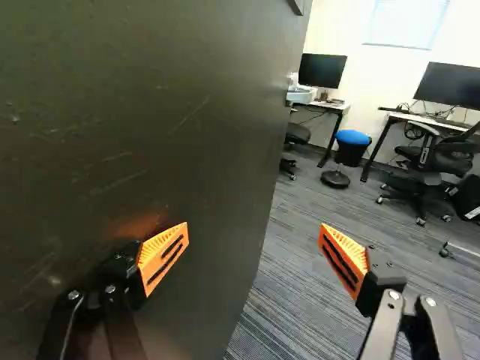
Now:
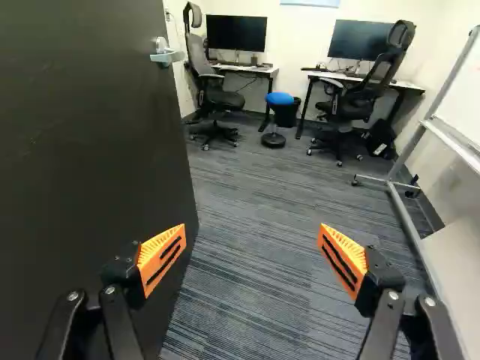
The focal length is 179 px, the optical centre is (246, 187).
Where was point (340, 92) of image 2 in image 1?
[434, 140]
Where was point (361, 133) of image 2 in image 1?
[445, 187]
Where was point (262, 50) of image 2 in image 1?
[336, 87]
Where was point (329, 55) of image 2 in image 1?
[416, 97]
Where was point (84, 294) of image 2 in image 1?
on the gripper
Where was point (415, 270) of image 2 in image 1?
out of view
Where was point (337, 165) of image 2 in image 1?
[417, 223]
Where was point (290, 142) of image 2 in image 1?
[355, 184]
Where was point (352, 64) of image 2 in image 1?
[443, 109]
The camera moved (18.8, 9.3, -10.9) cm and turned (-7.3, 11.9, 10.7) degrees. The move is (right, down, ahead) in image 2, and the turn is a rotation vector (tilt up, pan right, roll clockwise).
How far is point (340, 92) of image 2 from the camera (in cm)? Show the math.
Same point in image 1: (434, 140)
Lens distortion: too large to triangulate
Depth ≈ 169.4 cm
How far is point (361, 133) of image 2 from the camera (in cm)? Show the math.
Same point in image 1: (445, 187)
Lens distortion: too large to triangulate
Depth ≈ 269.3 cm
